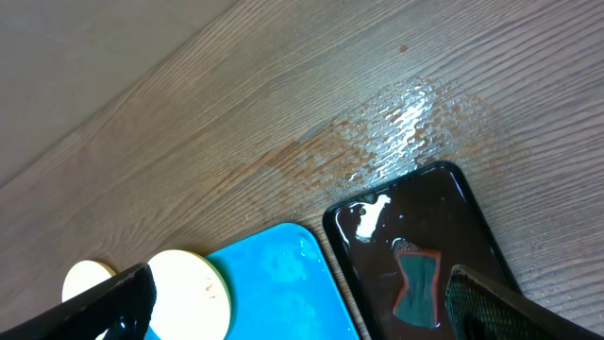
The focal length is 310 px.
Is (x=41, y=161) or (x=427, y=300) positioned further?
(x=41, y=161)

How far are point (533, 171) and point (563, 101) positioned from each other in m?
0.085

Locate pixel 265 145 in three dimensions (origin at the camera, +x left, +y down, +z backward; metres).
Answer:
(0.054, -0.036, -0.495)

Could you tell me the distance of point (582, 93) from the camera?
13.38 inches

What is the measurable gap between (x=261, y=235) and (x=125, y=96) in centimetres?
40.6

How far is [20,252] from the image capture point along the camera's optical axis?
767mm

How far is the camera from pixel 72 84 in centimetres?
55.3

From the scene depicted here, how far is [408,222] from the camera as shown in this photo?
16.02 inches

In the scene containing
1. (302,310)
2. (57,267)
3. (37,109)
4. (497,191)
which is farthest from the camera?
(57,267)

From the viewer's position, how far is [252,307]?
50.3 centimetres

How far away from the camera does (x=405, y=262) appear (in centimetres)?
40.8

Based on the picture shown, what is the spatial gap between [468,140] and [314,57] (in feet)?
0.803

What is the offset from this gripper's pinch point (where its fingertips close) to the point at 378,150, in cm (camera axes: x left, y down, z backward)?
(-11.1, -6.0, -33.2)

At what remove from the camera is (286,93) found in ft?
1.577

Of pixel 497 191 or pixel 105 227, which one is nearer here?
pixel 497 191

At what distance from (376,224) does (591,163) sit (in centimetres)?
24.9

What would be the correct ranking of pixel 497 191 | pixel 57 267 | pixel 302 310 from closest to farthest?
pixel 497 191 < pixel 302 310 < pixel 57 267

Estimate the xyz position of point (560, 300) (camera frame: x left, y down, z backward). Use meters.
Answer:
(-0.301, 0.153, -0.349)

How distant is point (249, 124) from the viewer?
19.96 inches

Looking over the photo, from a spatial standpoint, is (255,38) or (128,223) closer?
(255,38)

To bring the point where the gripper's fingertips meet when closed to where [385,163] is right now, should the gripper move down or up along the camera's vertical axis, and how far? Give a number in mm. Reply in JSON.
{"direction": "up", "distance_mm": 41}

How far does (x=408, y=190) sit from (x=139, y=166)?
0.504 meters

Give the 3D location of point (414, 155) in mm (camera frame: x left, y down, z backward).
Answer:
(-154, -17, -409)

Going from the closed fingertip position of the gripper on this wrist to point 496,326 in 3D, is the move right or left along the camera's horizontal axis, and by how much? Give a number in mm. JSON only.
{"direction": "right", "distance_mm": 47}

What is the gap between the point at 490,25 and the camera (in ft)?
1.228

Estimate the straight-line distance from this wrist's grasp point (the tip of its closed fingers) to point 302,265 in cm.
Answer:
39.2

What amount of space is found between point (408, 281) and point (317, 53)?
0.350 metres
